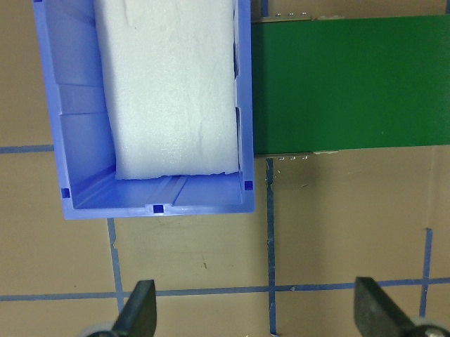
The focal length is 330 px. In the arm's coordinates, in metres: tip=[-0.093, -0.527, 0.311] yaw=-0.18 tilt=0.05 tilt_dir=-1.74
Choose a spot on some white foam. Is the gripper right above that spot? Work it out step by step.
White foam: pixel (167, 63)
Where the gripper would land: (239, 190)
Gap right in the picture ≈ -0.084 m
Gap up in the picture ≈ 0.151 m
Picture right, in the arm's axes = (cos(yaw), sin(yaw)) = (cos(-0.18), sin(-0.18)) = (0.984, -0.179)
Picture up, in the arm's axes = (-sin(yaw), cos(yaw)) = (0.179, 0.984)
Move = gap right · picture right + gap up · picture up = -0.084 · (0.984, -0.179) + 0.151 · (0.179, 0.984) = (-0.056, 0.164) m
Target = tip + move = (-0.093, -0.527) + (-0.056, 0.164) = (-0.149, -0.363) m
Distance to move = √((-0.056)² + 0.164²) = 0.173 m
Lined up (within 0.02 m)? 0.173 ≥ 0.02, so no
